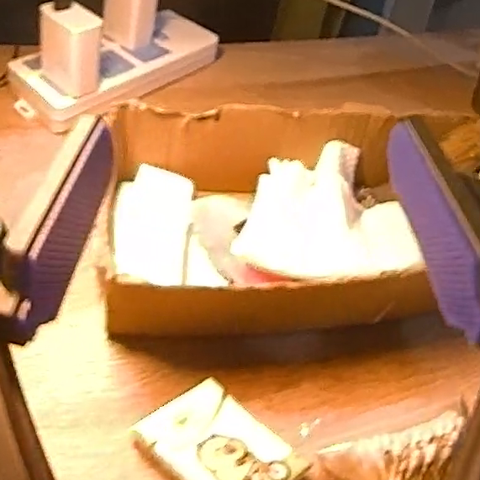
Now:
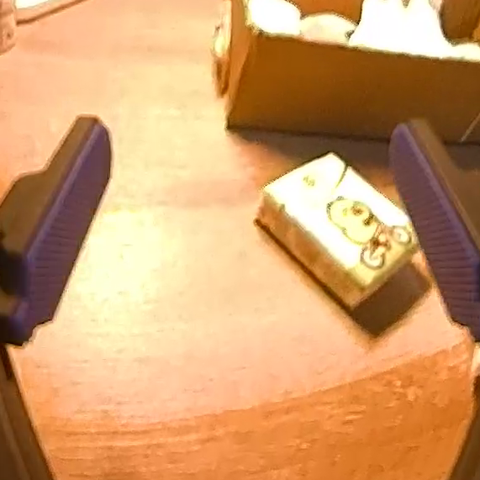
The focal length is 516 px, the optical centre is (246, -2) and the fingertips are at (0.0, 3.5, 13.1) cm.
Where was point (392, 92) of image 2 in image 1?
[279, 310]
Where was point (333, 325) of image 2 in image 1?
out of view
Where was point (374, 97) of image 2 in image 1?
[259, 315]
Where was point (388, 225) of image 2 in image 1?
[264, 462]
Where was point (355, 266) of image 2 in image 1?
out of view
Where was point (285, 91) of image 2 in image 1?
[157, 319]
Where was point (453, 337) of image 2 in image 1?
out of view
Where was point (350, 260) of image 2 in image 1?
out of view
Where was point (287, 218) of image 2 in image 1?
[157, 456]
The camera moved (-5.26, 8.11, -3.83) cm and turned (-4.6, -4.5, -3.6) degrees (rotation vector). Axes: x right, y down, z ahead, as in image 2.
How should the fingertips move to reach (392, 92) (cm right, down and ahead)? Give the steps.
Match in image 1: (279, 310)
Lens distortion: too large to triangulate
Estimated depth ≈ 25.8 cm
Right of the camera ≈ 7.6 cm
Down from the camera ≈ 4.9 cm
Offset = (right, down, depth) − fingertips = (7.6, 4.9, 25.8) − (0.0, 3.5, 13.1) = (7.6, 1.4, 12.7) cm
Between the fingers? no
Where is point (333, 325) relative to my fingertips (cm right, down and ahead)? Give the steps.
Match in image 1: out of view, so can't triangulate
Estimated depth ≈ 17.6 cm
Right of the camera ≈ 3.5 cm
Down from the camera ≈ 13.3 cm
Offset = (right, down, depth) − fingertips = (3.5, 13.3, 17.6) − (0.0, 3.5, 13.1) = (3.5, 9.8, 4.5) cm
Between the fingers? no
